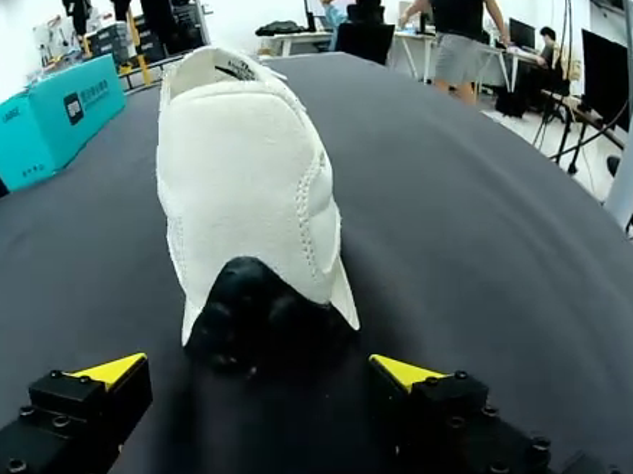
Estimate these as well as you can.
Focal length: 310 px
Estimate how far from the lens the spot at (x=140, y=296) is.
168 millimetres or so.
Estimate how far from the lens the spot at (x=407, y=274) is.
178 millimetres or so.
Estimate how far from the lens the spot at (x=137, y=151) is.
353 millimetres or so.
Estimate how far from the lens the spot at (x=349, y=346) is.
145 millimetres or so.
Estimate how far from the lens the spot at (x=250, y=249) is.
99 millimetres or so.
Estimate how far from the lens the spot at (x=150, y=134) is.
399 millimetres or so.
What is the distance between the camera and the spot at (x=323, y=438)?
110 millimetres.
